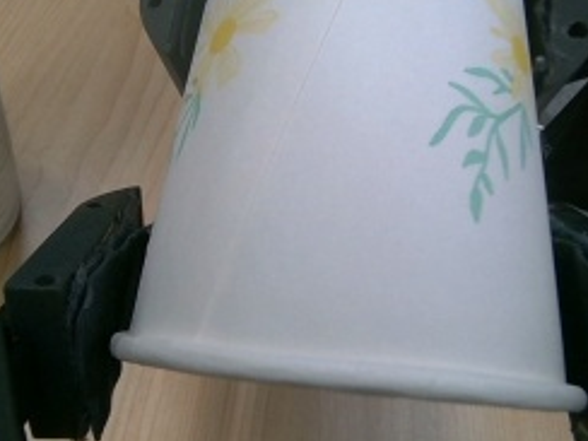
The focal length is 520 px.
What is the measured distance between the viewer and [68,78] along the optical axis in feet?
0.888

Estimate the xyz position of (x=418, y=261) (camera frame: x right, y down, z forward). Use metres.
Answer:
(0.014, 0.005, 0.062)

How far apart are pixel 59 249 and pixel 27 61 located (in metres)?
0.240

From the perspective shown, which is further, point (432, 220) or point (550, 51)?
point (550, 51)

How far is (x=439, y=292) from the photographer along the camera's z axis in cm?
6.1

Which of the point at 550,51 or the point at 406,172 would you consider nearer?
the point at 406,172

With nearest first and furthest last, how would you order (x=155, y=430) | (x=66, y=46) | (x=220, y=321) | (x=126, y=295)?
1. (x=220, y=321)
2. (x=126, y=295)
3. (x=155, y=430)
4. (x=66, y=46)

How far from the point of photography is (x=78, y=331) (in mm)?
68

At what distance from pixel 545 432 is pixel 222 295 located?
21.9 centimetres

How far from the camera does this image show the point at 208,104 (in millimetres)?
75

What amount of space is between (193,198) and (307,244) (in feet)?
0.061

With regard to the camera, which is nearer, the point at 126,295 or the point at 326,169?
the point at 326,169

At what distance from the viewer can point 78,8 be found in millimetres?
305

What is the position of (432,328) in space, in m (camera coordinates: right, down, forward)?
(0.016, 0.012, 0.060)

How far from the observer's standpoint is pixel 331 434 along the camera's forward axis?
0.664ft

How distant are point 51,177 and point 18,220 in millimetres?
27

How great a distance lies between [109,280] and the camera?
0.253 ft

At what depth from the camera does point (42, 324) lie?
67 mm

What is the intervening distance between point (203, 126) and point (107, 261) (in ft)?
0.080

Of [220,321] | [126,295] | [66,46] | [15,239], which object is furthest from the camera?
[66,46]

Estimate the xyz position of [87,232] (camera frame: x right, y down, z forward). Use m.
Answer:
(-0.032, 0.002, 0.079)

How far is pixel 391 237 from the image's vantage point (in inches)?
2.44
